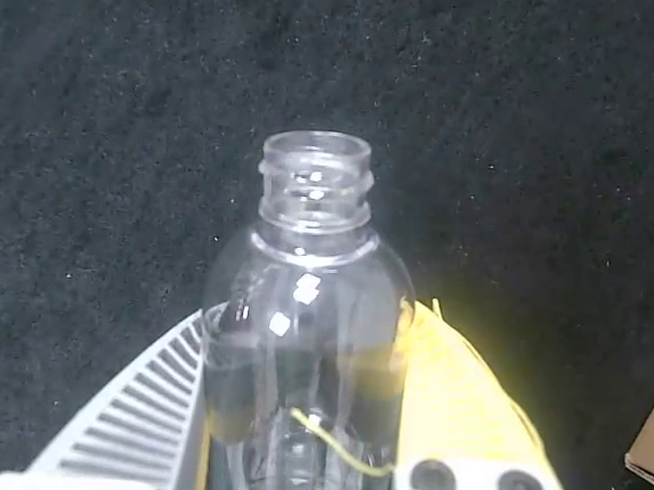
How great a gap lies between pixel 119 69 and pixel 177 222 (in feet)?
0.17

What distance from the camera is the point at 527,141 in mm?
175

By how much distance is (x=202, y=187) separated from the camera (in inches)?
6.50

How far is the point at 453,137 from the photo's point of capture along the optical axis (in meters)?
0.17

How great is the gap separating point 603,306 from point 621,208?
0.109ft

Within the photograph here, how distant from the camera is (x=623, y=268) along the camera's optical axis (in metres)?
0.18

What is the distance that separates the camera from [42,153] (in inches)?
6.39

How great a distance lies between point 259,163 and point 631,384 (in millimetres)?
141

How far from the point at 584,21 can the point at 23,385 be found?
0.714ft

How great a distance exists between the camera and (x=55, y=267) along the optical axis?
161mm

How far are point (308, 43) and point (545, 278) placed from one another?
0.11 metres

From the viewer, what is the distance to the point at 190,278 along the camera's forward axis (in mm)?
164

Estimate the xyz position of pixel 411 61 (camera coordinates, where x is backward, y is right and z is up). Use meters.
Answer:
(-0.173, 0.028, 0.060)

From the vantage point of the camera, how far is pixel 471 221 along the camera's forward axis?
17.3cm

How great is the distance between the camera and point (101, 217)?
0.16 m

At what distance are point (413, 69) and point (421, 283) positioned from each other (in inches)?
2.78

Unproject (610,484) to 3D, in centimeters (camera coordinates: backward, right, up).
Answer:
(-17.3, 9.2, -7.8)

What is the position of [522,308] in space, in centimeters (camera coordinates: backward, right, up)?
(-17.3, 6.4, -2.1)
